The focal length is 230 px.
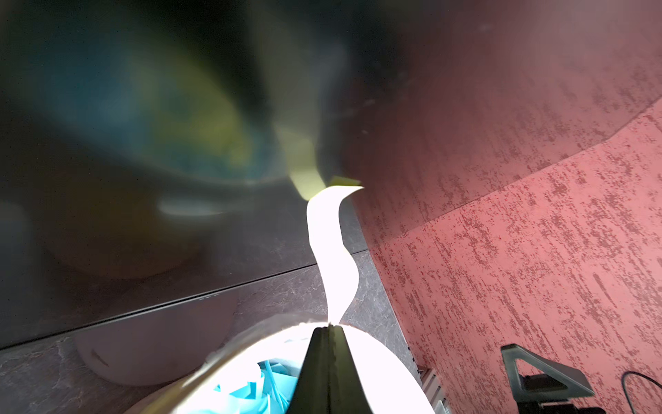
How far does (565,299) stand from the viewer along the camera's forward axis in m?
0.503

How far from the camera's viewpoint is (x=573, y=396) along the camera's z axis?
0.219 metres

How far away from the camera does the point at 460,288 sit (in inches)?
25.07

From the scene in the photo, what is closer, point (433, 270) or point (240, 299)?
point (240, 299)

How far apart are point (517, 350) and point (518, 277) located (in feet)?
1.403

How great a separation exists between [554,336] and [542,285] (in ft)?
0.345

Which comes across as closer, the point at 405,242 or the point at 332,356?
the point at 332,356

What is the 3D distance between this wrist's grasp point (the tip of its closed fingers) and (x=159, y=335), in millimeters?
345

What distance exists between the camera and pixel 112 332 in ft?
0.953

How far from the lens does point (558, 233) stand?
50.8 centimetres

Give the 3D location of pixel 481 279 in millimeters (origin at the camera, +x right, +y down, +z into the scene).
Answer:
(397, 181, 604)

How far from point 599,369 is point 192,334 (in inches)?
30.71

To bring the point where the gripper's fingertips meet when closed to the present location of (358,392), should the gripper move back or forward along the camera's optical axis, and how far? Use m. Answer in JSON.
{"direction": "back", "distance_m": 0.033}

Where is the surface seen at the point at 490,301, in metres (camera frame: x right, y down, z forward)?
(0.414, 0.230, 0.593)

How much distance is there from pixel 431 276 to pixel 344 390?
71.1 cm

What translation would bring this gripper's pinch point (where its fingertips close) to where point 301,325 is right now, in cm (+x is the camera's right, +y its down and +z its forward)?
(-1.8, 2.1, 5.2)

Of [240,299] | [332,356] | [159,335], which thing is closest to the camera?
[332,356]

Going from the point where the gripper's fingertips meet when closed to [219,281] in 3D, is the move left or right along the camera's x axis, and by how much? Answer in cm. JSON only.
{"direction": "left", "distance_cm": 9.1}

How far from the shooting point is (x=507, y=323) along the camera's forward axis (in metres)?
0.572

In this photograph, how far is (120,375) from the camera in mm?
279

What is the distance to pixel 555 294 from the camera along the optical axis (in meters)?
0.513

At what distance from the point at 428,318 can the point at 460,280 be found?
15.1 centimetres

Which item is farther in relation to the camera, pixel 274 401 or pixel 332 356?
pixel 274 401

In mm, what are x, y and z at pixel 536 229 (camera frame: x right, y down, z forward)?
(476, 51, 531)

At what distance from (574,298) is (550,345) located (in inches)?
4.51

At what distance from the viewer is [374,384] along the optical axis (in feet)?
0.703

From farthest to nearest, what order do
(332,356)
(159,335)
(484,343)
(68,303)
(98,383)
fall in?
(484,343) > (159,335) > (98,383) > (68,303) > (332,356)
